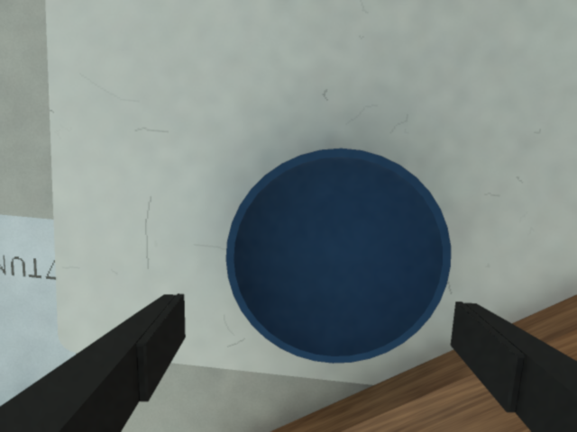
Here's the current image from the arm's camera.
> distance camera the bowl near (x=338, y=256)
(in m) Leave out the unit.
0.148
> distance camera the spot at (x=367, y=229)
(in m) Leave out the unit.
0.146
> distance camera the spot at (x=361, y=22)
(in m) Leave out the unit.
0.135
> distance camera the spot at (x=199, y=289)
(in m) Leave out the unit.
0.158
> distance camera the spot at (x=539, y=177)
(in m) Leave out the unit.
0.142
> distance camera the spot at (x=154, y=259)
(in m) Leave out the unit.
0.157
